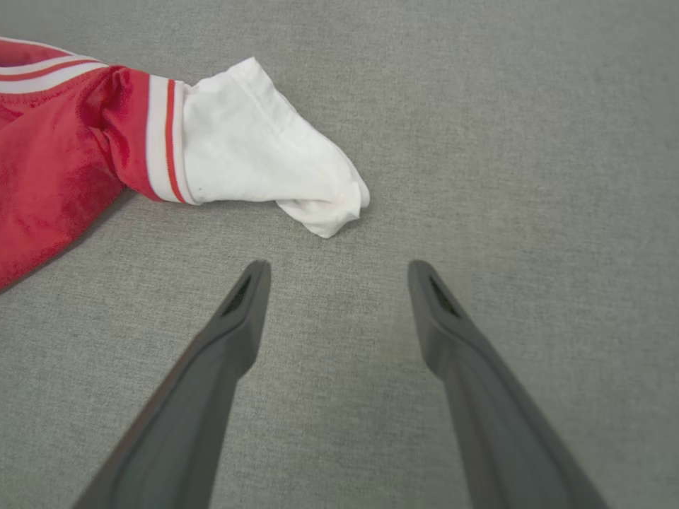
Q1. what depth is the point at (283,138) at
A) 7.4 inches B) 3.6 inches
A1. A

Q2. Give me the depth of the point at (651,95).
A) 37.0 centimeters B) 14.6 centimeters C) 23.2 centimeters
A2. C

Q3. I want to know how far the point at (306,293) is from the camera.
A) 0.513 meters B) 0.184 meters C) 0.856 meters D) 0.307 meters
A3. B

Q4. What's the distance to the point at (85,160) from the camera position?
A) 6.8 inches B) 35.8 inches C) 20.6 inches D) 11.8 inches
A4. A

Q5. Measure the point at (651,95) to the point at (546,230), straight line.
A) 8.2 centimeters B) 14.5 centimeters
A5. B

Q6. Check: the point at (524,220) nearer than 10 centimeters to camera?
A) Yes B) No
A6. B

